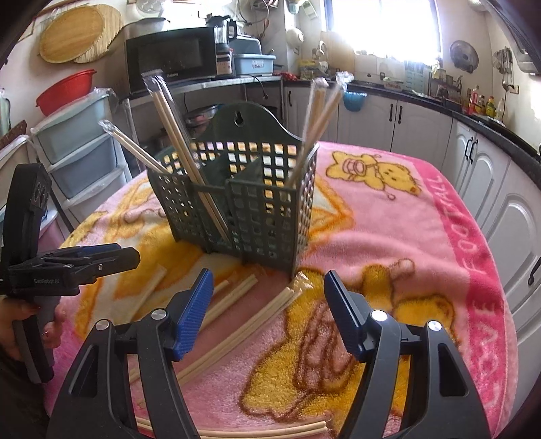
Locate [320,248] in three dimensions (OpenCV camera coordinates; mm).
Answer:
(61, 31, 239)

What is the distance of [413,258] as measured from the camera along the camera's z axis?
0.20 metres

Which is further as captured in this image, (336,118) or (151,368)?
(336,118)

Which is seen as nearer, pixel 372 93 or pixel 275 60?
pixel 372 93

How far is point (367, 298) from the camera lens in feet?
0.60

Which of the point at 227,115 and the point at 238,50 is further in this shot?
the point at 238,50

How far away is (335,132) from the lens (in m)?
1.35

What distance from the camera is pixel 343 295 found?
0.09 m

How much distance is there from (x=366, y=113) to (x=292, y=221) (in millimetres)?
1368

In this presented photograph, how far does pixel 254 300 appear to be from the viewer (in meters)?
0.20

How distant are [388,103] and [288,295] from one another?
1392 millimetres

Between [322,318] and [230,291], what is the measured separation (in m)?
0.10

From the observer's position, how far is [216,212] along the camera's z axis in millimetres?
207

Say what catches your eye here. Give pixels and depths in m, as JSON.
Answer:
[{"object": "dark green lattice utensil holder", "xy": [243, 206], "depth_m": 0.180}, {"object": "microwave", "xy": [172, 57], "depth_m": 0.571}]

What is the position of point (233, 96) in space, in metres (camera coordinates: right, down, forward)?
(-0.279, -1.016, 1.435)

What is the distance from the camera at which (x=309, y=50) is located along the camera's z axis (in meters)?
1.42

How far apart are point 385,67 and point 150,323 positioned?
6.782 feet

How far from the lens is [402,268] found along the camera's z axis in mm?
191
